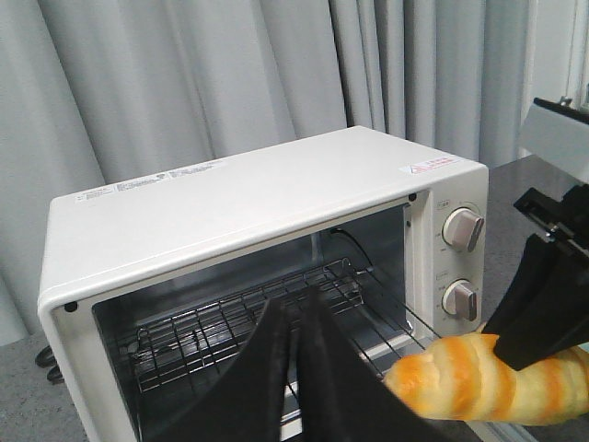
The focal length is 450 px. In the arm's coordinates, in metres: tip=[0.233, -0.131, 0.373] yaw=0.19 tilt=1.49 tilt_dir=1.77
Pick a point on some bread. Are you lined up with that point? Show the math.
Bread: at (488, 378)
Where the gripper would land if lowered vertically: below the image
Gap right in the image ≈ 0.097 m
Gap up in the image ≈ 0.098 m
Image right, in the arm's axes = (cos(yaw), sin(yaw)) = (cos(0.19), sin(0.19)) = (0.982, 0.189)
Image up, in the arm's axes = (-sin(yaw), cos(yaw)) = (-0.189, 0.982)
Move = gap right × image right + gap up × image up = 0.097 × (0.982, 0.189) + 0.098 × (-0.189, 0.982) = (0.077, 0.115) m
Target = tip + move = (0.233, -0.131) + (0.077, 0.115) = (0.310, -0.016) m
Distance to move = √(0.077² + 0.115²) = 0.138 m
Lined up (within 0.02 m)? 0.138 ≥ 0.02, so no
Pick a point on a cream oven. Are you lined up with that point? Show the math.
Cream oven: at (230, 193)
Where the gripper would land if lowered vertically: below the image
Gap right in the image ≈ -0.061 m
Gap up in the image ≈ 0.268 m
Image right, in the arm's axes = (cos(yaw), sin(yaw)) = (cos(0.19), sin(0.19)) = (0.982, 0.189)
Image up, in the arm's axes = (-sin(yaw), cos(yaw)) = (-0.189, 0.982)
Move = gap right × image right + gap up × image up = -0.061 × (0.982, 0.189) + 0.268 × (-0.189, 0.982) = (-0.111, 0.252) m
Target = tip + move = (0.233, -0.131) + (-0.111, 0.252) = (0.122, 0.121) m
Distance to move = √((-0.111)² + 0.252²) = 0.275 m
Lined up (within 0.02 m)? 0.275 ≥ 0.02, so no
